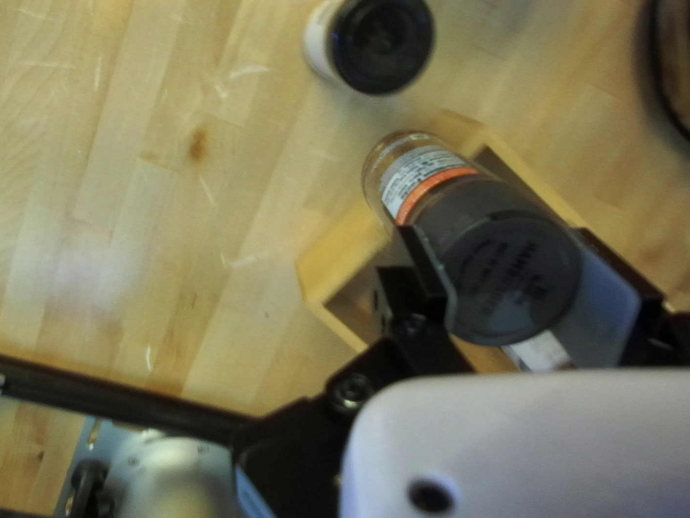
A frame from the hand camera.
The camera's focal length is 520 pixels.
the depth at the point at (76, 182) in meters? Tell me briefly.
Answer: Roughly 0.314 metres from the viewpoint.
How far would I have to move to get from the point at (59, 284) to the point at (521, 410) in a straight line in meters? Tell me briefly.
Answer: approx 0.339 metres
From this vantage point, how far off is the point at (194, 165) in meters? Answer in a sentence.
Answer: It's roughly 0.326 metres from the lens.
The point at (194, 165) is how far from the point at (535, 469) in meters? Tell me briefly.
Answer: Roughly 0.293 metres.
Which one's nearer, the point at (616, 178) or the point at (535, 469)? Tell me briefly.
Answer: Looks like the point at (535, 469).
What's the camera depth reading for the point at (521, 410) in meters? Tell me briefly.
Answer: 0.088 metres from the camera.
